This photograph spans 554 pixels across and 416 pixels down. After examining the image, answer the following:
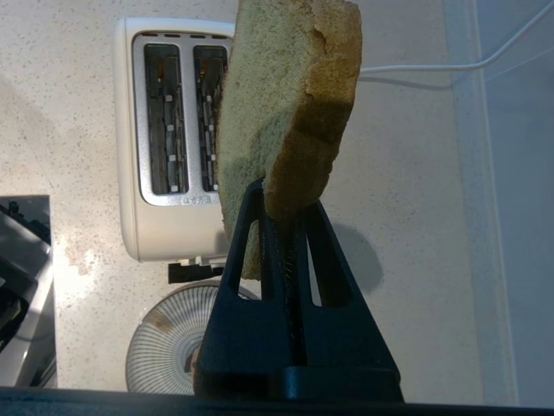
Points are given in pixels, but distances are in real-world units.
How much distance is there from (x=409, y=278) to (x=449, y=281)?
0.231 ft

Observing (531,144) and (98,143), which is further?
(531,144)

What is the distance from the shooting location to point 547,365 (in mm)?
522

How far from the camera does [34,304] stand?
35.92 inches

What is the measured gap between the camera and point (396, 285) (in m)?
0.561

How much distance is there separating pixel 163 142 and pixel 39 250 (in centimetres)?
82.4

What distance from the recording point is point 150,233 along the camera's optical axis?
298 millimetres

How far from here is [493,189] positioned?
57.2cm

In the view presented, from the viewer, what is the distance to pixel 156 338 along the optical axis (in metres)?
0.436

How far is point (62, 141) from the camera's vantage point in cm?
42.4

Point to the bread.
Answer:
[287, 97]

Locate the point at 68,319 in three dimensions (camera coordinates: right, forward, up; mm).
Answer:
(-246, 416, -132)

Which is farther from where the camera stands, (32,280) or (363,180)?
(32,280)

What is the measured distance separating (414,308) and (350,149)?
253 millimetres

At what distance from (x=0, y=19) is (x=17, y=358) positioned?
0.867 m

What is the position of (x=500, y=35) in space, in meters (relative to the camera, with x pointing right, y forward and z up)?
(0.314, 0.554, 0.245)

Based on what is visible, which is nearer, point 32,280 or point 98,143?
point 98,143

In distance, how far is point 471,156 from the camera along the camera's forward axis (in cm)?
59.6
